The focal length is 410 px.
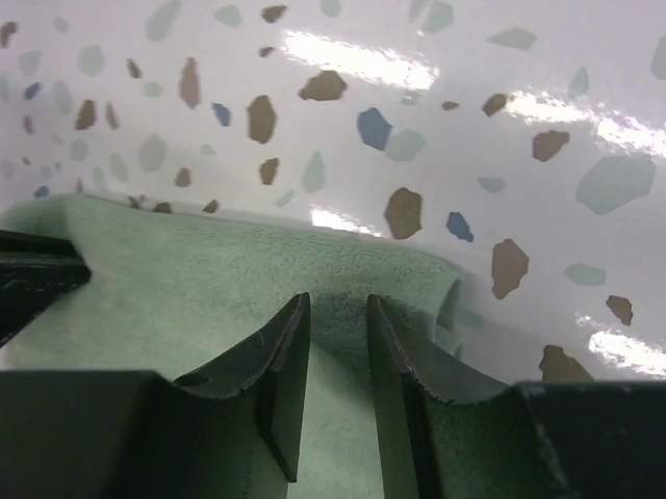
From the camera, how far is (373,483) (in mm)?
169

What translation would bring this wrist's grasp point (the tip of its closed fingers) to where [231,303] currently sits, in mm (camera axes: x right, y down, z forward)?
(-48, 3, 35)

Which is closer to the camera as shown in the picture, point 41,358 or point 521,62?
point 521,62

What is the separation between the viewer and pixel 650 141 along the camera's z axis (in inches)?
4.54

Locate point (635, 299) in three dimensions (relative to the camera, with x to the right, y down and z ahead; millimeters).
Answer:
(91, 14, 125)

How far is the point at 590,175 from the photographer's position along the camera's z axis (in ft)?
0.404

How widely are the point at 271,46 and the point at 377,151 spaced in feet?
0.198

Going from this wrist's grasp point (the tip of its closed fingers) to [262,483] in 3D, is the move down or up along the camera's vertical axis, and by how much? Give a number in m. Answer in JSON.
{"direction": "down", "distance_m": 0.023}

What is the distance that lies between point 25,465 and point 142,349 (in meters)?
0.209

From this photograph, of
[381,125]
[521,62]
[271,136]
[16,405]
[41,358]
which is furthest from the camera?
[41,358]

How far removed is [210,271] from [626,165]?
0.531 feet

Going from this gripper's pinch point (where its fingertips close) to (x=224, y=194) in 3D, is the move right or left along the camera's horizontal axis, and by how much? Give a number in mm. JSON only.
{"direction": "left", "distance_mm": 51}

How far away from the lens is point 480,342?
148mm

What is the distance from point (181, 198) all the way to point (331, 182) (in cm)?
8.0

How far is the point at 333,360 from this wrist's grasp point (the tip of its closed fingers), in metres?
0.028

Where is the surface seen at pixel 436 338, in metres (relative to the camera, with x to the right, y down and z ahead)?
(0.035, 0.030, 0.148)

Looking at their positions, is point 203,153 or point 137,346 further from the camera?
point 137,346

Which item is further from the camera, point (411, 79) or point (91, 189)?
point (91, 189)

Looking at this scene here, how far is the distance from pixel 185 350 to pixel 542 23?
0.200m

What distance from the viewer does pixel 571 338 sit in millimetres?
135

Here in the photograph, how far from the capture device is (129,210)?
0.204 m

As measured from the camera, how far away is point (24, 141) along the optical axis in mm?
239

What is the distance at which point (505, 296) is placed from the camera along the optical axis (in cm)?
14.1

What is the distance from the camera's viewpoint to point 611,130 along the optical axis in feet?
0.389

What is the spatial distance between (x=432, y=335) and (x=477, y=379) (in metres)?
0.073

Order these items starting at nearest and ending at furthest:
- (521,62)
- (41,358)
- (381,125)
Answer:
(521,62), (381,125), (41,358)

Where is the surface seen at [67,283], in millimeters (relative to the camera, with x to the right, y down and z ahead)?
(-147, 15, 216)
